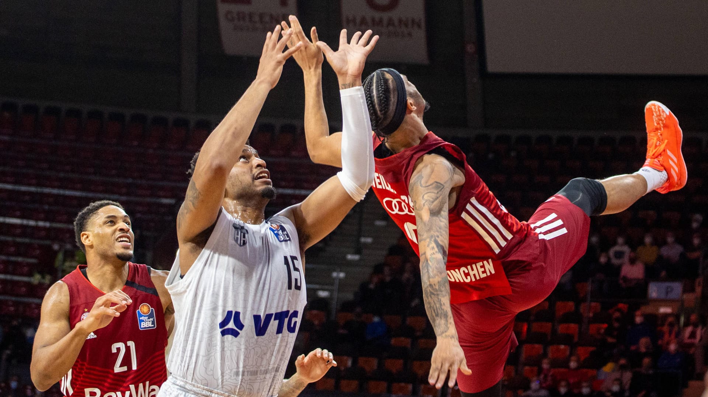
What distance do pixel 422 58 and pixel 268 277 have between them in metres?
16.9

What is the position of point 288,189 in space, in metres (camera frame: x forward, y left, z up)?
(16.36, 1.53, 0.22)

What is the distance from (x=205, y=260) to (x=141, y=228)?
37.9 feet

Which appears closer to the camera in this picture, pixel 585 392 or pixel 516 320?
pixel 585 392

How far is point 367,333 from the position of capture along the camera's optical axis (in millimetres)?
11133

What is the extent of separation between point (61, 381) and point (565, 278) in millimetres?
9373

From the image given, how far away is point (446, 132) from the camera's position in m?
19.1

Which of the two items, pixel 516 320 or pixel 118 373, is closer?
pixel 118 373

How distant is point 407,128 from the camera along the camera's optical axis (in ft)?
12.9

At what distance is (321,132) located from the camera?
394 centimetres

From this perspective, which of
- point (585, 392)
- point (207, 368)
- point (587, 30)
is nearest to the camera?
point (207, 368)

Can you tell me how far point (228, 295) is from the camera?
9.82ft

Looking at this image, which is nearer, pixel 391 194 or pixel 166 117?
pixel 391 194

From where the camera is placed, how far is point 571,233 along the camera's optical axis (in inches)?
176

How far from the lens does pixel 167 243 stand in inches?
489

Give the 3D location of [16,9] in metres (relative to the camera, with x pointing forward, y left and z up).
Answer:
(19.30, 9.39, 5.26)

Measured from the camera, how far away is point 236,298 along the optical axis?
3010mm

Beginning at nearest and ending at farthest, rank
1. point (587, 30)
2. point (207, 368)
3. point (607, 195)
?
point (207, 368) < point (607, 195) < point (587, 30)

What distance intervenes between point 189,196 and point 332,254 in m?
12.1

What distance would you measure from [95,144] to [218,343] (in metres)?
16.4

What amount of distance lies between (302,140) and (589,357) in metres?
10.8

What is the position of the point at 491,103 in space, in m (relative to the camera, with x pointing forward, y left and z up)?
(19.30, -3.83, 2.64)

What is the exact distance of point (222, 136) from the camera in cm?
278
